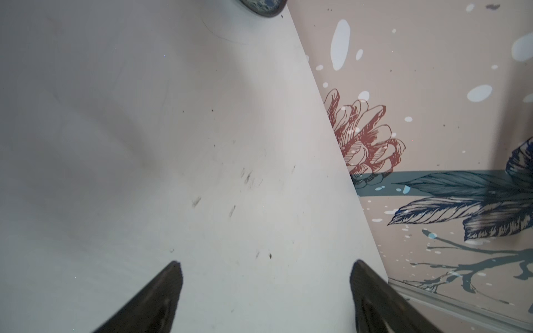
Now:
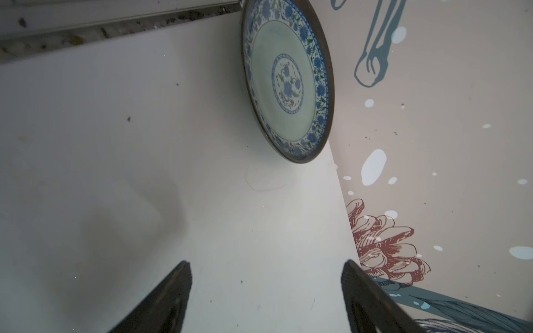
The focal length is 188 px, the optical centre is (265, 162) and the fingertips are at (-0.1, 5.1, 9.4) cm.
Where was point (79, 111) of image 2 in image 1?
out of view
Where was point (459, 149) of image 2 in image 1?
out of view
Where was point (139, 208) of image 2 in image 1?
out of view
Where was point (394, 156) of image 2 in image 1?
[357, 24]
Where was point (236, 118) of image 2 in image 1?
out of view
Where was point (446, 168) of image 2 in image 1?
[403, 24]
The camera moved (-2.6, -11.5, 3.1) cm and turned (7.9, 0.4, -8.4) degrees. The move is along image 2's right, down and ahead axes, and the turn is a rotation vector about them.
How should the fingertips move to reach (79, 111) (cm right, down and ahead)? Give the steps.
Match in image 1: out of view, so can't triangulate
Depth ≈ 7.7 cm
Right of the camera ≈ -7.7 cm
Down from the camera ≈ -1.9 cm
Offset = (right, down, depth) - fingertips = (-7.7, -1.9, 7.7) - (-0.1, 5.1, 9.4) = (-7.6, -7.0, -1.7) cm
Would closing now pinch that exact spot? no
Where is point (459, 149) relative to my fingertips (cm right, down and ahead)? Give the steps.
Match in image 1: out of view, so can't triangulate
Depth ≈ 21.0 cm
Right of the camera ≈ 21.8 cm
Down from the camera ≈ -1.3 cm
Offset = (right, down, depth) - fingertips = (21.8, -1.3, 21.0) - (-0.1, 5.1, 9.4) = (21.9, -6.4, 11.6) cm
Would closing now pinch that exact spot? no
